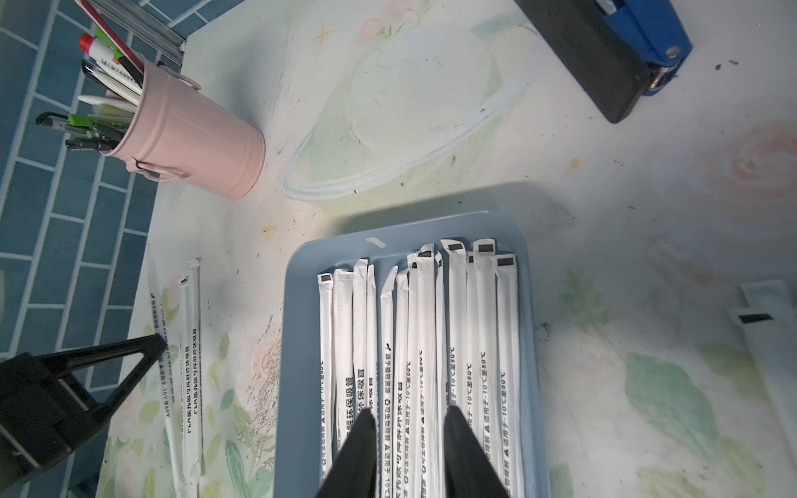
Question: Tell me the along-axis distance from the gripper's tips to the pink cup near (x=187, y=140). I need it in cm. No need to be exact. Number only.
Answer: 23

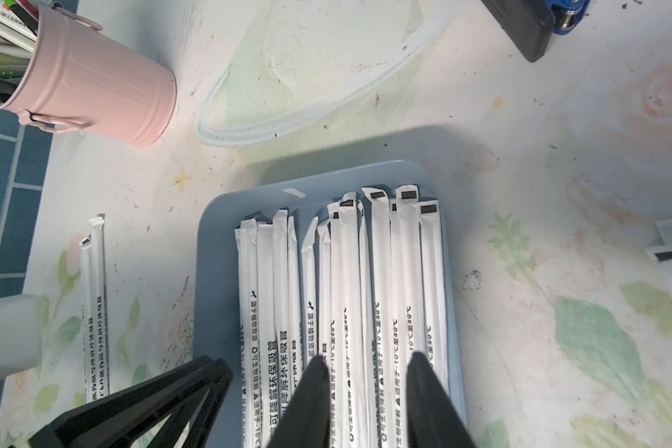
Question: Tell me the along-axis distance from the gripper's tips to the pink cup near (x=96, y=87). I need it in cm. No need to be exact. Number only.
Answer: 23

